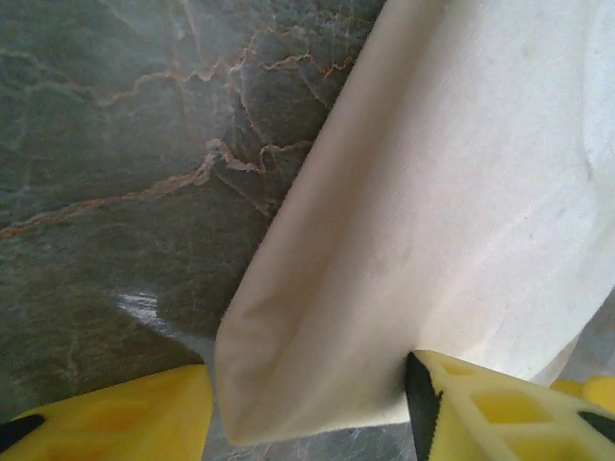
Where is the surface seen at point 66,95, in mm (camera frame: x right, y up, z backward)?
(-35, 20, -56)

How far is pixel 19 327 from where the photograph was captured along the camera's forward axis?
64 mm

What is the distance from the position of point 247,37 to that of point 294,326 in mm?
62

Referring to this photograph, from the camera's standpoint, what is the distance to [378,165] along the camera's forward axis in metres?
0.083

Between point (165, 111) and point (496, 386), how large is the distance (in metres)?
0.079

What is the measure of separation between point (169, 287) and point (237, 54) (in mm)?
48

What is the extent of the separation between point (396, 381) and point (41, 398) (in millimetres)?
79

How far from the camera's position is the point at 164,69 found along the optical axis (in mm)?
63

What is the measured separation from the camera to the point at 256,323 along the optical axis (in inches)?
3.45

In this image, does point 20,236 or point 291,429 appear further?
point 291,429

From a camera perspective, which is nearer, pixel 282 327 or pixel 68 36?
pixel 68 36

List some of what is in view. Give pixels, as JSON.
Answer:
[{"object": "shirt", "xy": [432, 192]}]

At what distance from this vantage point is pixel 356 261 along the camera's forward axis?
8.6cm

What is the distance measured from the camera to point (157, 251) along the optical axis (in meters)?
0.074

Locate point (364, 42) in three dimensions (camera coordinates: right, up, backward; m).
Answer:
(0.014, 0.042, -0.084)

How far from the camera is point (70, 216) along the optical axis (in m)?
0.062

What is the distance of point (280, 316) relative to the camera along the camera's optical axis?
0.088 meters
